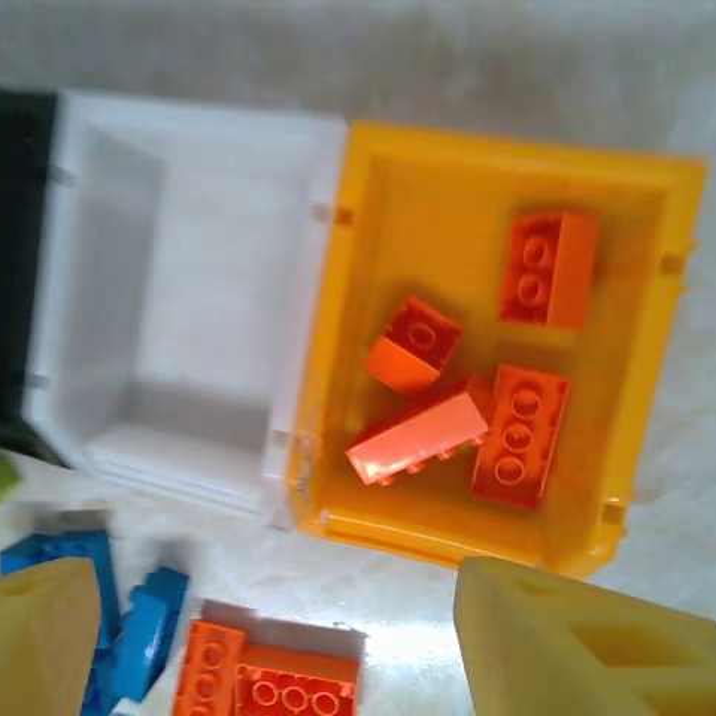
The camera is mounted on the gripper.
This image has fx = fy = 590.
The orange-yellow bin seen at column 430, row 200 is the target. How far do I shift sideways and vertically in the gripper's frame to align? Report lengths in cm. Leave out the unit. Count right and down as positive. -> (7.6, -2.1)
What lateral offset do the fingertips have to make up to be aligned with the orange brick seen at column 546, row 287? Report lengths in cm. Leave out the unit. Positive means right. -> 11.9
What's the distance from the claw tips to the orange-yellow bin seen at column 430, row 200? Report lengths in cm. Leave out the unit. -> 23.3
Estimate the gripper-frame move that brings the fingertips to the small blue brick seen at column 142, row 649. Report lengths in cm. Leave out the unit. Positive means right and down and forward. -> (-7.0, 20.2, 14.7)
